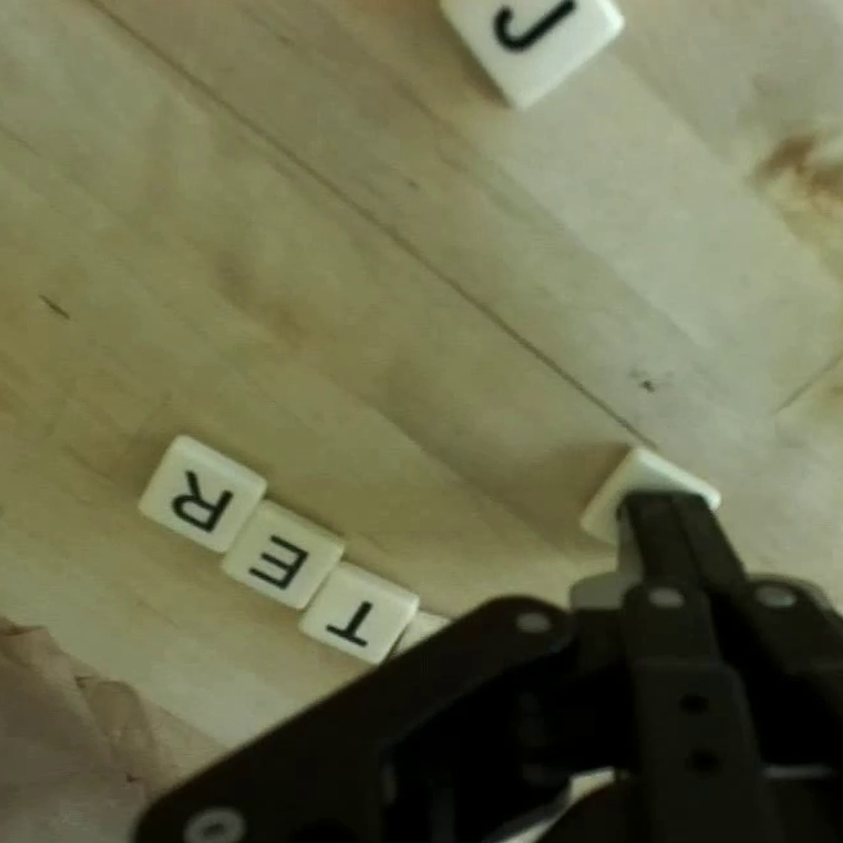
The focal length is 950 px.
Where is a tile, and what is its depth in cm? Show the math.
Position in the image: (204, 493)
Endpoints: (156, 471), (247, 519)
Size in the image = sqrt((247 - 156)**2 + (519 - 471)**2) = 103 px
Actual size ~ 1.9 cm
Distance = focal length * actual size / size in the image = 950 * 1.9 / 103 = 17.5 cm
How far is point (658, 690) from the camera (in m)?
0.099
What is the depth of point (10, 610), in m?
0.199
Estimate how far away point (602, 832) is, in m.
0.088
